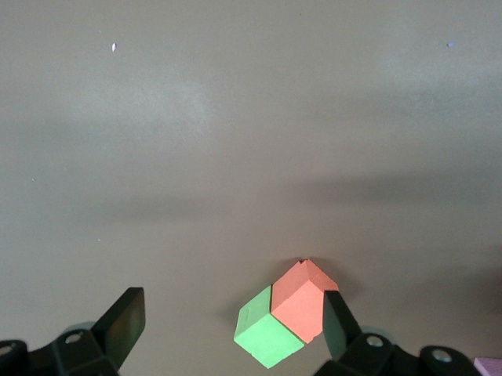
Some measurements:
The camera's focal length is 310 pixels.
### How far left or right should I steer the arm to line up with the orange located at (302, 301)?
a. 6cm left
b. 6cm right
b.

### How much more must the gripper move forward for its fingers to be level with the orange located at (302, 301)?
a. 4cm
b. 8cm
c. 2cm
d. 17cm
d.

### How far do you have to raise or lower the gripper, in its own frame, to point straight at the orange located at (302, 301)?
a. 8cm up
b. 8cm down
b.

